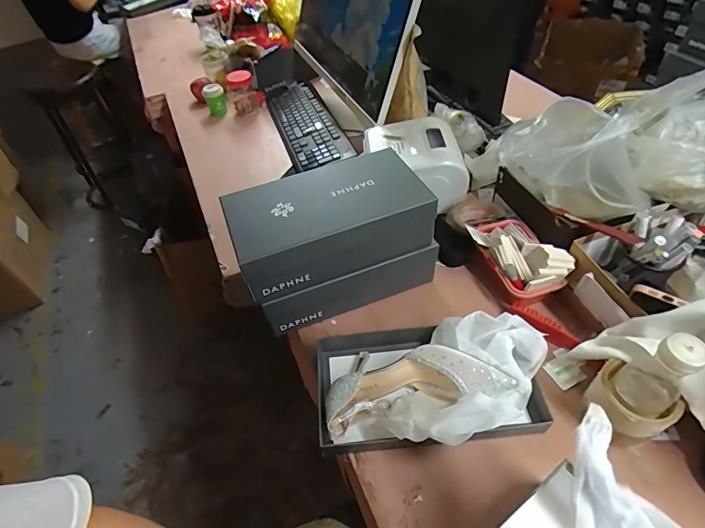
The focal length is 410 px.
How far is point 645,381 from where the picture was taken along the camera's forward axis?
1.564 ft

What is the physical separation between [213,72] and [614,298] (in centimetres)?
125.7

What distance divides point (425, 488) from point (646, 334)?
34.0 centimetres

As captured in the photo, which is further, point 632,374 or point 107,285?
point 107,285

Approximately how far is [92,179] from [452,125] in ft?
5.82

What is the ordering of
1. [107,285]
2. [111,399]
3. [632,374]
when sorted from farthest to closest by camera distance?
[107,285] → [111,399] → [632,374]

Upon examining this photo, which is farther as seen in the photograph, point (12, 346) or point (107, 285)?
point (107, 285)

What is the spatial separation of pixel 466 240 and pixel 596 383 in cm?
33.9

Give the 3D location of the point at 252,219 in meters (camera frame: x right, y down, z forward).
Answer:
(-0.143, -0.064, 0.586)

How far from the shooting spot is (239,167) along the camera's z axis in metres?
1.21

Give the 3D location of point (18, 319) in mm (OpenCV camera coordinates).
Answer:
(-1225, 202, 1490)

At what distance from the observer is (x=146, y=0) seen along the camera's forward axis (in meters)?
1.72

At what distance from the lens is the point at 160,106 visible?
4.131 ft

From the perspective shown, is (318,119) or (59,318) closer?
(318,119)

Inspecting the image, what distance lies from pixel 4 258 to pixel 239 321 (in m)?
0.85

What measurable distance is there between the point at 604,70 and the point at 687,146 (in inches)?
58.76

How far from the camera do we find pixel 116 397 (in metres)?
1.39

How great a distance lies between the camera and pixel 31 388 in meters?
1.37

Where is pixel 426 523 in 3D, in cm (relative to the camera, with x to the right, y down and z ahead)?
(8.7, 30.8, 48.6)

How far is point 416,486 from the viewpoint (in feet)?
1.68

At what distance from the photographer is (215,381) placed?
1.44m

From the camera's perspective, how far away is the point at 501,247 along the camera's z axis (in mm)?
666

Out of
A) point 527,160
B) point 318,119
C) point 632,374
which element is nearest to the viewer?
point 632,374
